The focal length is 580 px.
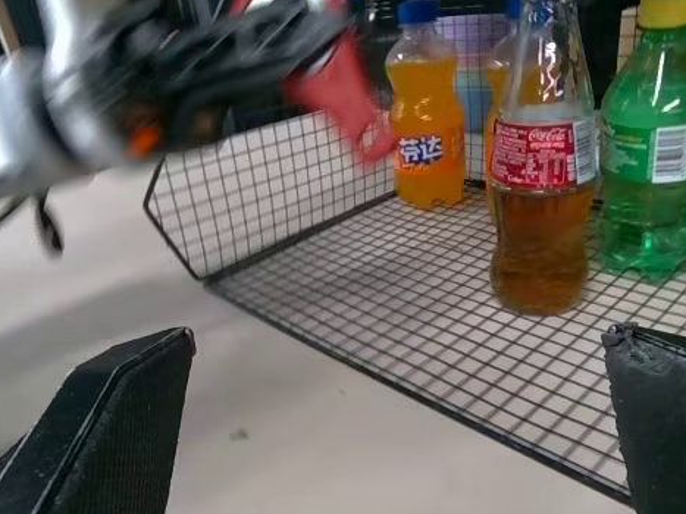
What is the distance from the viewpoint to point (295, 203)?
52.8cm

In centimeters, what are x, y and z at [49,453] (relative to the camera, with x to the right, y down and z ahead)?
(-3.2, 2.1, 6.1)

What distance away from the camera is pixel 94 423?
0.215ft

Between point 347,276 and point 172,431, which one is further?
point 347,276

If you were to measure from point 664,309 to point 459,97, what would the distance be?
0.772 ft

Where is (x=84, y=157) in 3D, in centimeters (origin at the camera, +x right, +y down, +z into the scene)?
(-11.4, -4.4, 25.6)

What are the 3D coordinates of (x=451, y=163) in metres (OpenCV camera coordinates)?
(0.087, -0.074, 0.472)

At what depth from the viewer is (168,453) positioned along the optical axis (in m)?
0.086

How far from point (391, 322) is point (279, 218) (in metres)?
0.195

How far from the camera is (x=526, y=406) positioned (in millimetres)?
262

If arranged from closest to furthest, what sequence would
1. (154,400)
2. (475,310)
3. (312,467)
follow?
1. (154,400)
2. (312,467)
3. (475,310)

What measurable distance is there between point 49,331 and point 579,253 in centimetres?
33.7

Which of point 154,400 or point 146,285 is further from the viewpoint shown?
point 146,285

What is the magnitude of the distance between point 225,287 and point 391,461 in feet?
0.675

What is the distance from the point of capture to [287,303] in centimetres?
37.7

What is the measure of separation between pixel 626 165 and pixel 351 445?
21.2 centimetres

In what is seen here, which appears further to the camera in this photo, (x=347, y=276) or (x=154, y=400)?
(x=347, y=276)

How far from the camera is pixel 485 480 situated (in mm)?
226

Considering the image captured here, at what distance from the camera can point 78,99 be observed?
0.231 m

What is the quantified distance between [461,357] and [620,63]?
240 mm

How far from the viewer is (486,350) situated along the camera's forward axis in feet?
1.003

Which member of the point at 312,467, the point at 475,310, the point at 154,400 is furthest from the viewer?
the point at 475,310

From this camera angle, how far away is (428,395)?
277mm
